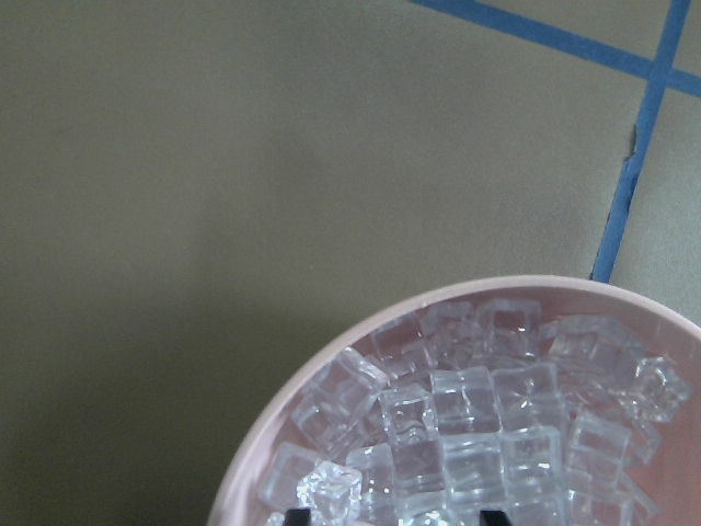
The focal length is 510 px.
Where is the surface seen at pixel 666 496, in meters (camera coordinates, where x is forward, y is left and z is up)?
(0.218, -0.136, -0.102)

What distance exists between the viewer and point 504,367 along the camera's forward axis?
0.656ft

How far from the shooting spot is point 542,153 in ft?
0.84

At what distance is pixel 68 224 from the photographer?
9.28 inches

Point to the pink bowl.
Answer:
[329,363]

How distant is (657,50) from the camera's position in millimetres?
258

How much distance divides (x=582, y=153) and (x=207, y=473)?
24.7cm

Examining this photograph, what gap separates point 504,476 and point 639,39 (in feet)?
0.73

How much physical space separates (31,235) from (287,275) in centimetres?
12.0

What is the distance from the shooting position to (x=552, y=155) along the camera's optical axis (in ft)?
0.84

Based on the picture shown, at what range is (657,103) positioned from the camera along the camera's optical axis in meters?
0.26

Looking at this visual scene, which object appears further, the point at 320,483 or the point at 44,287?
the point at 44,287

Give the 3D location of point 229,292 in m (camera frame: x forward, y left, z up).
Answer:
(0.245, 0.059, -0.015)

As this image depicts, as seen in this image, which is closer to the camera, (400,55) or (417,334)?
(417,334)

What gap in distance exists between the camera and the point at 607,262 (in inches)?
10.32

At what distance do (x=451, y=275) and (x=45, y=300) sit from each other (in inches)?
7.68

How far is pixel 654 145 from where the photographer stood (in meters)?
0.26
